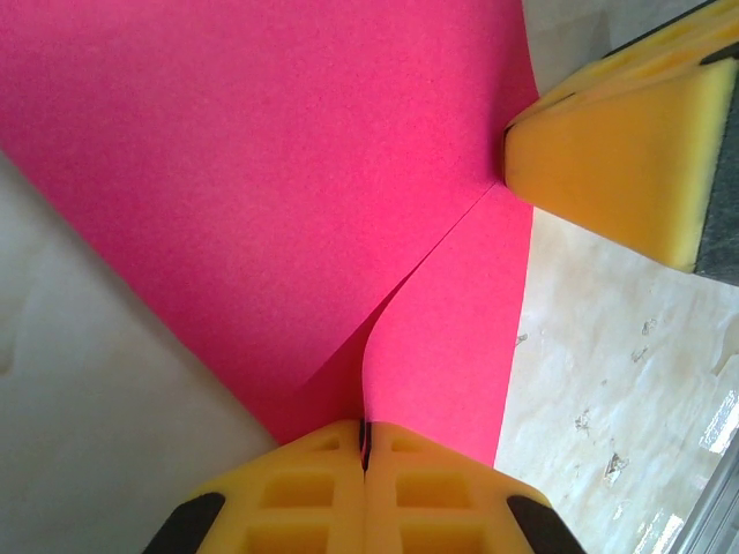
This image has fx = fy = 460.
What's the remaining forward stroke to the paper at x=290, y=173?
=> 0.7 cm
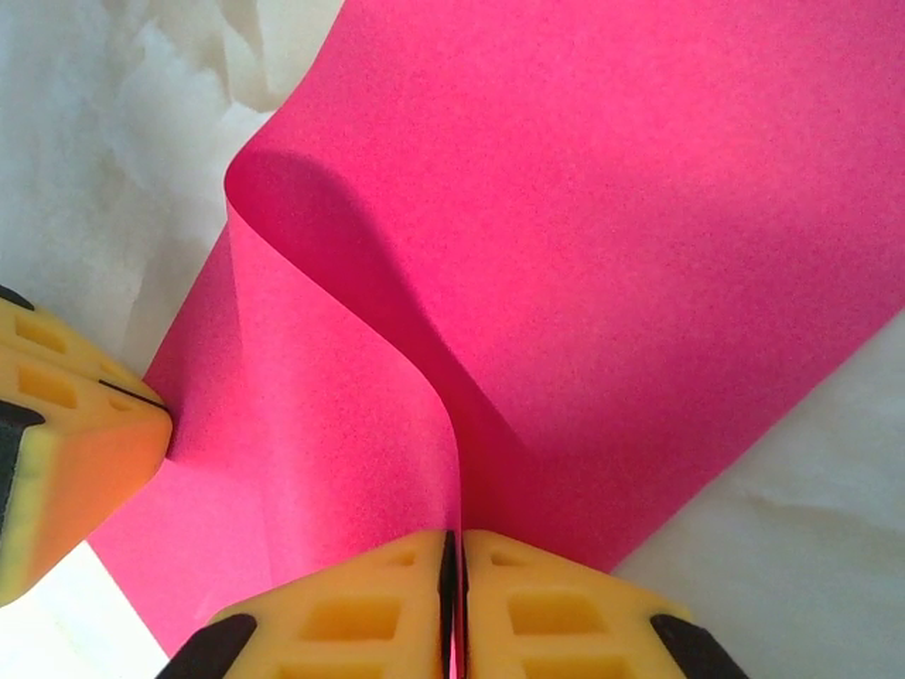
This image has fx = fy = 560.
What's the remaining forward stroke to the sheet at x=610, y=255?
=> 0.9 cm
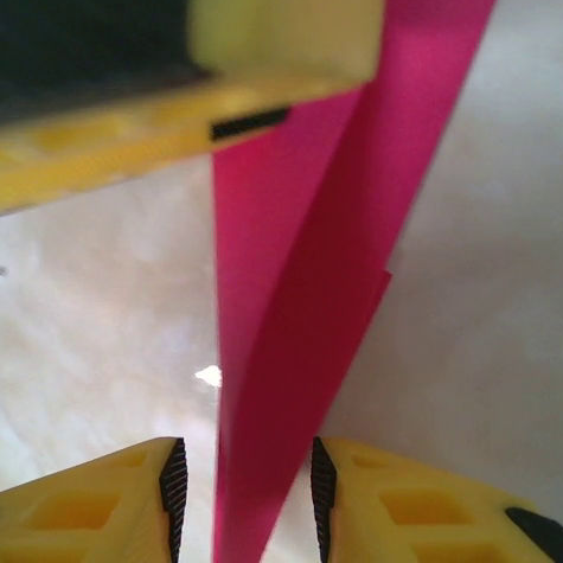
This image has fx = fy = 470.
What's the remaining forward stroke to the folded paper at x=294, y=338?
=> 2.0 cm
